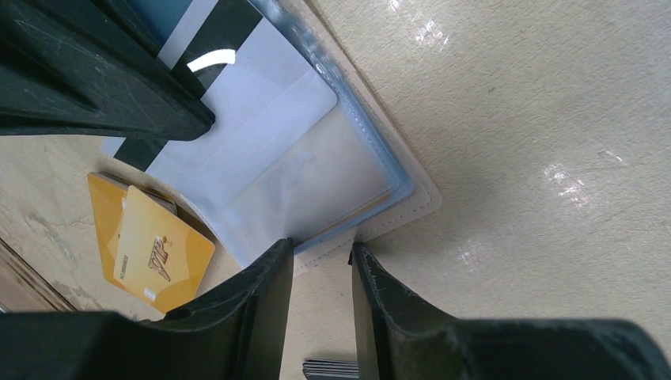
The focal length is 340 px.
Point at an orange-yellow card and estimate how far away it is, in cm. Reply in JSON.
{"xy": [164, 251], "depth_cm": 18.4}
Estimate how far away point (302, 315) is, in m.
0.185
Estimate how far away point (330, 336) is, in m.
0.185
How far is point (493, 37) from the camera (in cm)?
10.0
